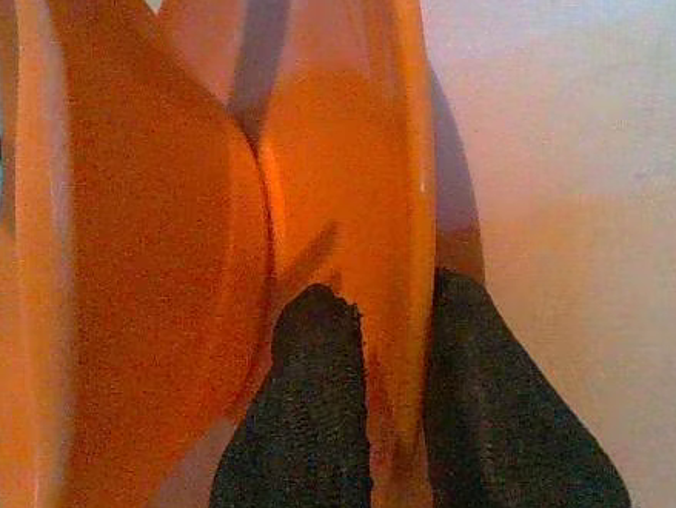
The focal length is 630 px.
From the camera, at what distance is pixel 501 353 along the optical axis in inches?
2.85

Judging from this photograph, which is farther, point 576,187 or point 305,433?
point 576,187

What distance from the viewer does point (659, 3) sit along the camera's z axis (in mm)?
99

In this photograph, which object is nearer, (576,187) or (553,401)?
(553,401)

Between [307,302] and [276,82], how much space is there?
8.1 centimetres

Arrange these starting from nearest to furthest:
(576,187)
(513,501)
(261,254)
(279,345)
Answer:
(513,501)
(279,345)
(576,187)
(261,254)

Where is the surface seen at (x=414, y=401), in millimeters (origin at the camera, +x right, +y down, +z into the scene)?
(10, 19, 81)

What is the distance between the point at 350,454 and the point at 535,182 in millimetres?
62

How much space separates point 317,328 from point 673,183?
5.8 centimetres

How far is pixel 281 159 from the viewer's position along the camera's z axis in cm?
15.7

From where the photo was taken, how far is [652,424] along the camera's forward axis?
8.9 cm

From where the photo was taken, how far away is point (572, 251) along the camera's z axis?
10.0 centimetres

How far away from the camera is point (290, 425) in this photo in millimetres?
66

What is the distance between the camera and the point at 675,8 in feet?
0.319

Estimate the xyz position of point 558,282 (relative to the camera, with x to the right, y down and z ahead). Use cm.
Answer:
(3.6, 0.5, 10.0)

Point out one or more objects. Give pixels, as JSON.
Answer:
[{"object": "flat orange plastic plate", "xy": [333, 131]}]

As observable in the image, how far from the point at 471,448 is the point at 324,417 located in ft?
0.052

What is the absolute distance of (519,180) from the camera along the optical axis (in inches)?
4.24
